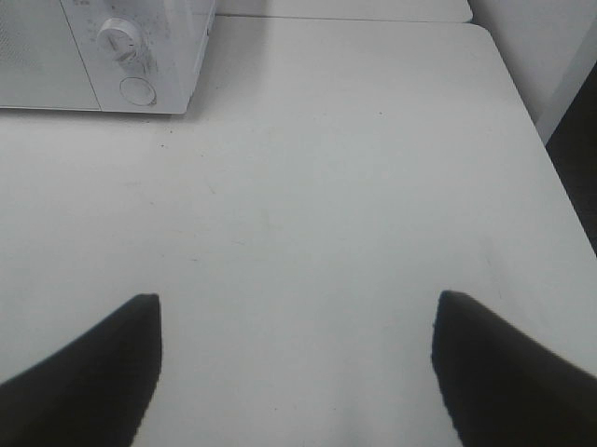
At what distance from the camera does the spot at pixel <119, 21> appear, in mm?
426 mm
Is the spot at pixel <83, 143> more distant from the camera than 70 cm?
Nope
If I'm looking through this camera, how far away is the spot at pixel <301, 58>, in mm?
622 mm
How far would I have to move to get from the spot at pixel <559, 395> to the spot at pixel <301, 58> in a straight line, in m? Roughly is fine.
0.59 m
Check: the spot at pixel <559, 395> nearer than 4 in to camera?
Yep
